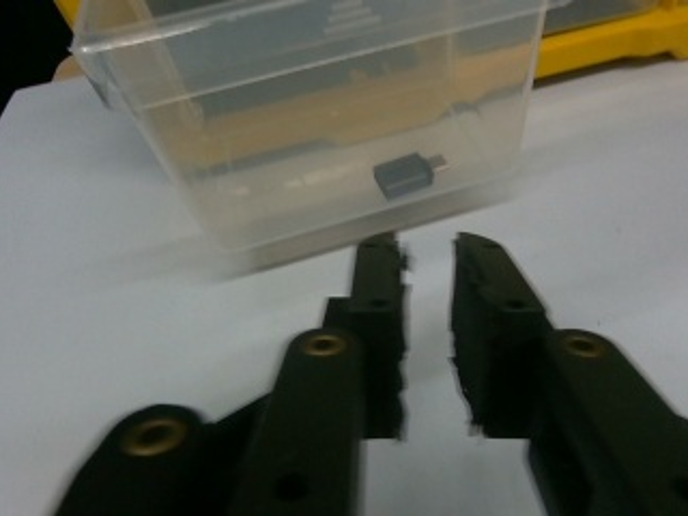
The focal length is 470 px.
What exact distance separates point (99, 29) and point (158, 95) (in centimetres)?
2.1

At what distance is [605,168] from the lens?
0.195 metres

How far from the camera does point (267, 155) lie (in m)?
0.144

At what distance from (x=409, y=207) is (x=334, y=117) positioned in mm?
72

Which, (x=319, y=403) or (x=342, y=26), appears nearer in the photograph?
(x=319, y=403)

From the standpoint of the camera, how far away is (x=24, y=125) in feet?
0.949

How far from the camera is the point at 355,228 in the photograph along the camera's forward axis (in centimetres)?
19.7

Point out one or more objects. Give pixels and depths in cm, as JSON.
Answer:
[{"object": "small grey adapter", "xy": [407, 170], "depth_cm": 16.3}]

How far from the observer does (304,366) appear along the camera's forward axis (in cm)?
6.9

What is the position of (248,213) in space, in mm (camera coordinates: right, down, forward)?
(-32, -15, 160)

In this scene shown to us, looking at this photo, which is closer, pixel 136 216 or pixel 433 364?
pixel 433 364

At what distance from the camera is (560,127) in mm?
217

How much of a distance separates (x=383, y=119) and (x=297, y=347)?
93 millimetres

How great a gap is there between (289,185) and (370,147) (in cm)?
3.0

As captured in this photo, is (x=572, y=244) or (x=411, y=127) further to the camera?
(x=572, y=244)

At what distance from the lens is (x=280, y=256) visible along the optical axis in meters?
0.195

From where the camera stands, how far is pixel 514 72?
13.9cm

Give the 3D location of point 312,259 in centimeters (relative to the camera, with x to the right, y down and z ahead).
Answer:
(-1.2, 0.0, 19.1)
